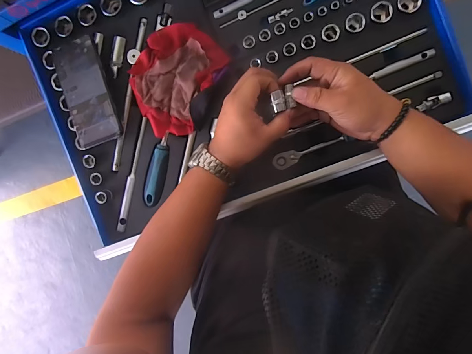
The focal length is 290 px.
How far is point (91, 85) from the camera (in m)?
0.448
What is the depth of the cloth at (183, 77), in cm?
43.8
